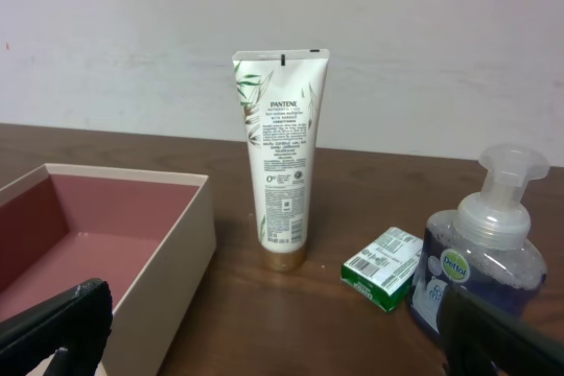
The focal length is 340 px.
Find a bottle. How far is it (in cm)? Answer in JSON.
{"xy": [480, 256], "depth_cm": 21.6}
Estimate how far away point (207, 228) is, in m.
0.340
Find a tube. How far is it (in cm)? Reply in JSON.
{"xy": [279, 74], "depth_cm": 26.7}
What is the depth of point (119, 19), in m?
0.577
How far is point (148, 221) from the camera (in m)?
0.378
